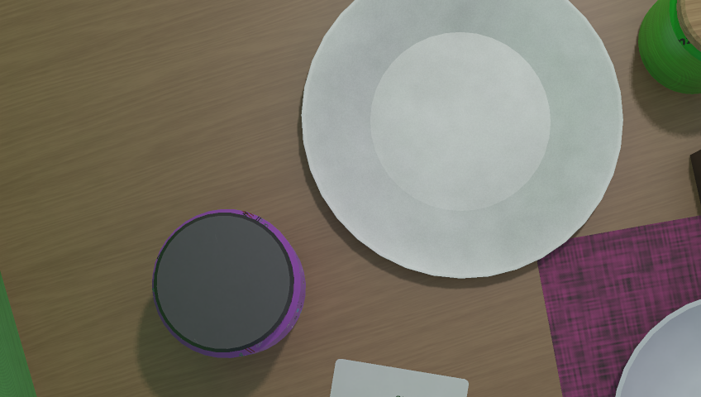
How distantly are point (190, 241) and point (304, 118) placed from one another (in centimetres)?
14.2

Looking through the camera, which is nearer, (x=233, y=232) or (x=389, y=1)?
(x=233, y=232)

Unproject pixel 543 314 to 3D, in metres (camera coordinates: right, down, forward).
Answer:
(0.124, 0.074, 0.937)

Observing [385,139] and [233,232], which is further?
[385,139]

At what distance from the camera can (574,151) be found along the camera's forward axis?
0.94 m

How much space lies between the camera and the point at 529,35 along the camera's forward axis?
0.94 meters

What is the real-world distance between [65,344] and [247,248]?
180 mm

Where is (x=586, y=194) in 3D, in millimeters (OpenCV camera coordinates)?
(149, -2, 926)

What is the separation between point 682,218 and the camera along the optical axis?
942mm

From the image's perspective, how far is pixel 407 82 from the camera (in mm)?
947

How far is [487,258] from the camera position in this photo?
924 mm

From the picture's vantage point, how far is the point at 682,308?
90.4 centimetres

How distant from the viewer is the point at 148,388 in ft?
3.06

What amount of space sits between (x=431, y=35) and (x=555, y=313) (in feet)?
0.64

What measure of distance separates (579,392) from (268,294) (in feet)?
0.76

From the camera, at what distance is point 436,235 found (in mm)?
931

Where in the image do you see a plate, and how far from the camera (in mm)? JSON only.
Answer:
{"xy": [462, 129], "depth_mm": 944}
